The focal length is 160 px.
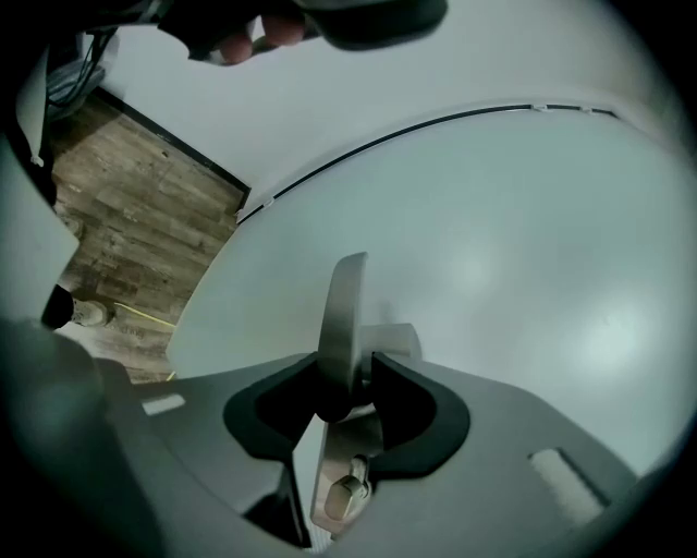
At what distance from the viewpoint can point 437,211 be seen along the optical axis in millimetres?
347

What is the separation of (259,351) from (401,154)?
0.809m

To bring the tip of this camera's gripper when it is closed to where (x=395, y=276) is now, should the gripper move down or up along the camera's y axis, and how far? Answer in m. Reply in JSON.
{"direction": "up", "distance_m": 0.052}

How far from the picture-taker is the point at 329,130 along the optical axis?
0.603 meters

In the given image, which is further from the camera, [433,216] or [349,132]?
[349,132]

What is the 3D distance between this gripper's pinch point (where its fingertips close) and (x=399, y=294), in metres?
0.255

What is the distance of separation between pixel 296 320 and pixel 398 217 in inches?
15.74

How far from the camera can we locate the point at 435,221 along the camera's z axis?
344mm

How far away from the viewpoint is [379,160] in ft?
1.619

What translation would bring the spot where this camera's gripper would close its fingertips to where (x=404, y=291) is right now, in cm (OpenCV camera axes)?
(12.1, -2.0, 22.6)

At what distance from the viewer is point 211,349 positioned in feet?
2.102

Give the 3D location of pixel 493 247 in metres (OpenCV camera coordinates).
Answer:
(0.286, -0.055, 0.263)

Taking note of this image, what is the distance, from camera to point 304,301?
46.6 cm

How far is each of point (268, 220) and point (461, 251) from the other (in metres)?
0.783

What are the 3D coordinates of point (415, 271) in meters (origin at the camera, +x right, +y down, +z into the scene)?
(0.139, -0.008, 0.333)

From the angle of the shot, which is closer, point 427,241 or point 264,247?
point 427,241

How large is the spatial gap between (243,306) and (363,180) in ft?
2.204

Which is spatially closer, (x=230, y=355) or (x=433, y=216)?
(x=433, y=216)

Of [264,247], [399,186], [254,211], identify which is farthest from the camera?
[254,211]

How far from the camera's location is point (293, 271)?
52.6cm

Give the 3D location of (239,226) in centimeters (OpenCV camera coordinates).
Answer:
(-69.4, -31.2, 89.7)

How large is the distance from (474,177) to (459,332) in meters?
0.376

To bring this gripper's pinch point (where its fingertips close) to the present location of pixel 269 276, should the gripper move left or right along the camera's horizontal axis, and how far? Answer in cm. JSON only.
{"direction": "left", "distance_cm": 29.5}

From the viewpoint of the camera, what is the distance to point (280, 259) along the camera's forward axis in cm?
58.1

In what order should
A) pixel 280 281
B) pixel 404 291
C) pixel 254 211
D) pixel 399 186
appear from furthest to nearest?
pixel 254 211
pixel 280 281
pixel 399 186
pixel 404 291

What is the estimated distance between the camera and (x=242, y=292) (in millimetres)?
649

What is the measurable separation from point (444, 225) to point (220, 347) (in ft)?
3.169
